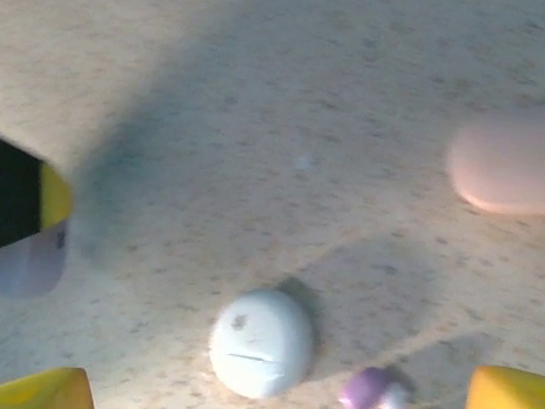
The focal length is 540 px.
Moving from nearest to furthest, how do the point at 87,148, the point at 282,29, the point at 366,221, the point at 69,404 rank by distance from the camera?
the point at 69,404, the point at 366,221, the point at 282,29, the point at 87,148

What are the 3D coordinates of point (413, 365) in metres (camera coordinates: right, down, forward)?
(0.060, 0.068, 0.230)

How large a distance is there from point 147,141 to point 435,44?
178 millimetres

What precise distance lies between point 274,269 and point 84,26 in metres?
0.249

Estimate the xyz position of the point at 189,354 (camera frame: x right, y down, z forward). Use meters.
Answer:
(-0.044, 0.079, 0.283)

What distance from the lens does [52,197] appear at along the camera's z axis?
264mm

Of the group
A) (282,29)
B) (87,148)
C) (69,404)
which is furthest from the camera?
(87,148)

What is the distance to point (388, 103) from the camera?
0.872 feet

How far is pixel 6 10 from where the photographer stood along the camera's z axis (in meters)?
0.454

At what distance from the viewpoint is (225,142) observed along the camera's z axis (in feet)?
1.009

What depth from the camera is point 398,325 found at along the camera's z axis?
237 millimetres

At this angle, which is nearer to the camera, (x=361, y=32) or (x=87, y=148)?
(x=361, y=32)

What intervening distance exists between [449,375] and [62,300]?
23.3 centimetres

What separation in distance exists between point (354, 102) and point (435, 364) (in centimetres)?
13.1

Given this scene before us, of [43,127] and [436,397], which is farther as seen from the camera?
[43,127]

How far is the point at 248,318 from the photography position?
0.248m

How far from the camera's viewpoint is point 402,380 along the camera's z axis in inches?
9.07

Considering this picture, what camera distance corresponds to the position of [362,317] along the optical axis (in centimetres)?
24.6

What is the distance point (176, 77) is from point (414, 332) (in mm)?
210

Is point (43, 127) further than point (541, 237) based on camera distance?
Yes

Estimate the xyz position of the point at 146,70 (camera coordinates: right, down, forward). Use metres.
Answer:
(-0.083, -0.088, 0.353)

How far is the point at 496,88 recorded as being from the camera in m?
0.243

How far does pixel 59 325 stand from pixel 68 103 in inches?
6.14
